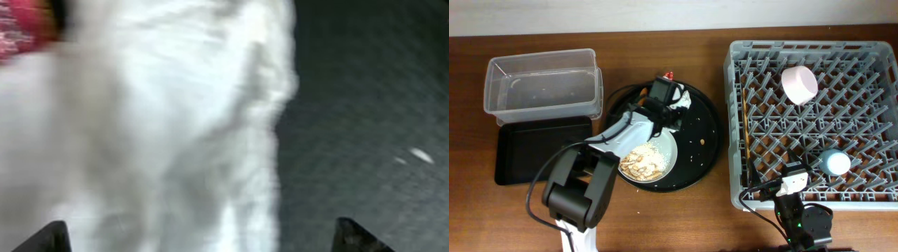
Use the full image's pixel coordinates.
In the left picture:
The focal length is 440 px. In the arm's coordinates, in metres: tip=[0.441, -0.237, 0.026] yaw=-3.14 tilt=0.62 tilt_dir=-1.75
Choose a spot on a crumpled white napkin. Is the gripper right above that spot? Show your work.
Crumpled white napkin: pixel (164, 115)
Going straight down, the gripper lands at: (189, 227)
Error right in the image ≈ -0.007 m
Error up in the image ≈ 0.029 m
Image right, in the arm's axes = (cos(yaw), sin(yaw)) = (cos(-3.14), sin(-3.14)) = (-1.000, -0.002)
Image up, in the arm's axes = (-sin(yaw), cos(yaw)) = (0.002, -1.000)
Move = error right * image right + error up * image up = -0.007 * (-1.000, -0.002) + 0.029 * (0.002, -1.000) = (0.007, -0.029) m
Target = tip + move = (0.441, -0.237) + (0.007, -0.029) = (0.448, -0.266) m
Distance to move = sqrt(0.007^2 + (-0.029)^2) = 0.030 m
Lined up (within 0.02 m)? 0.030 >= 0.02, so no
